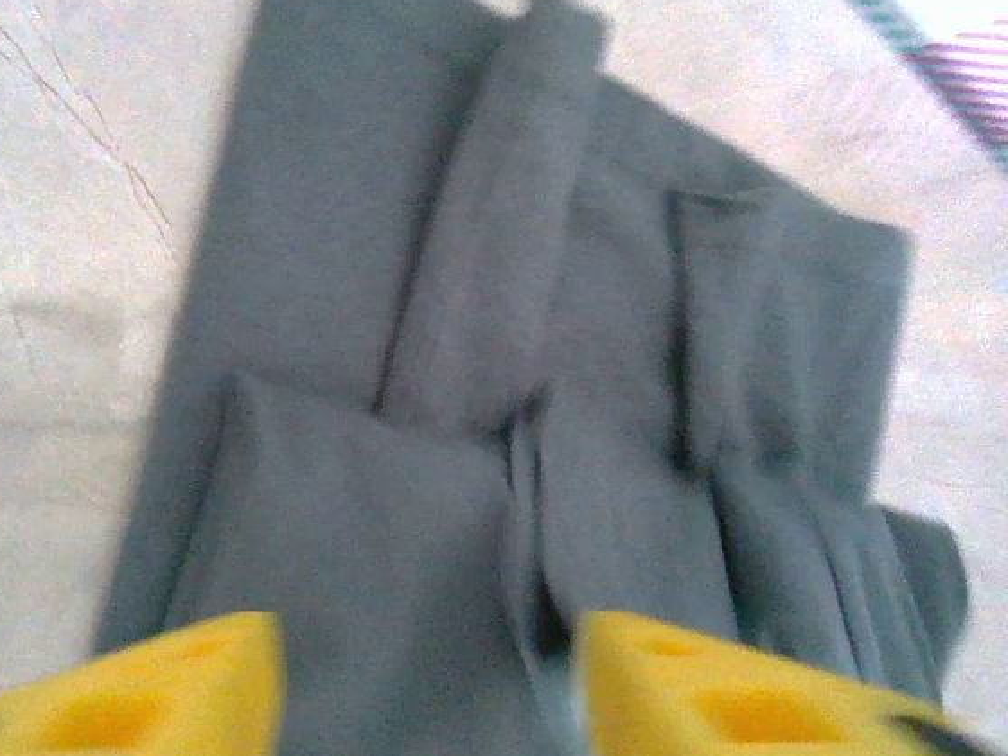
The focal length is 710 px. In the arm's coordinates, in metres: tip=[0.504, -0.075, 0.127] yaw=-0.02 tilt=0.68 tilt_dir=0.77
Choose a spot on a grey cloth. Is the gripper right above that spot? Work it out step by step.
Grey cloth: at (527, 361)
Where the gripper would land: (258, 541)
Offset right in the image ~ 0.086 m
Offset up in the image ~ 0.042 m
Image right, in the arm's axes = (cos(yaw), sin(yaw)) = (cos(-0.02), sin(-0.02)) = (1.000, -0.020)
Image up, in the arm's axes = (-sin(yaw), cos(yaw)) = (0.020, 1.000)
Move = offset right * image right + offset up * image up = 0.086 * (1.000, -0.020) + 0.042 * (0.020, 1.000) = (0.087, 0.040) m
Goal = tip + move = (0.504, -0.075) + (0.087, 0.040) = (0.591, -0.035) m
Distance to move = sqrt(0.087**2 + 0.040**2) = 0.096 m
Lined up (within 0.02 m)? 0.096 >= 0.02, so no
